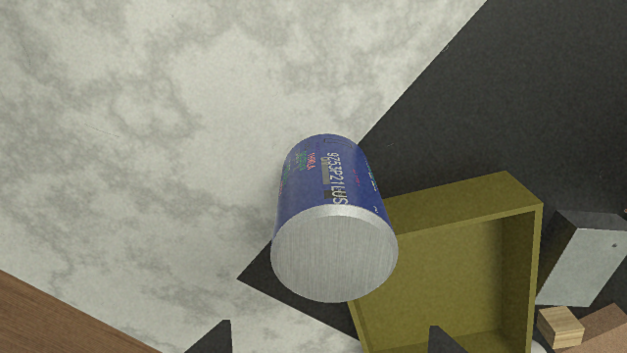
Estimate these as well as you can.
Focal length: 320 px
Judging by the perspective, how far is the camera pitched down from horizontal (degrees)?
61°

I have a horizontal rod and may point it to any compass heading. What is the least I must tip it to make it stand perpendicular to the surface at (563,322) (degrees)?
0°

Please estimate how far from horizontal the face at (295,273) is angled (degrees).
0°

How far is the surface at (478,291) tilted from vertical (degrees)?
90°

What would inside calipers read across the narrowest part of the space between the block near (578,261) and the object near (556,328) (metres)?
0.033m

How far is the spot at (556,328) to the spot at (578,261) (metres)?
0.102m

